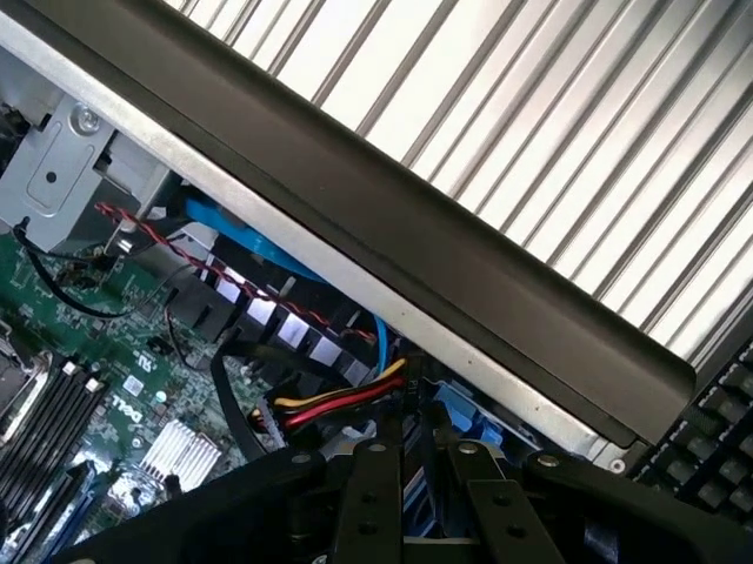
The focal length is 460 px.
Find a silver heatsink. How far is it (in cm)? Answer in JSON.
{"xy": [184, 452], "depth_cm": 32.9}
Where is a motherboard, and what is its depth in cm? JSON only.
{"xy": [155, 428], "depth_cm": 33.9}
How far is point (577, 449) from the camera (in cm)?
15.9
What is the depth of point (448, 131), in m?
0.326
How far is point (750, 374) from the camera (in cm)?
27.7
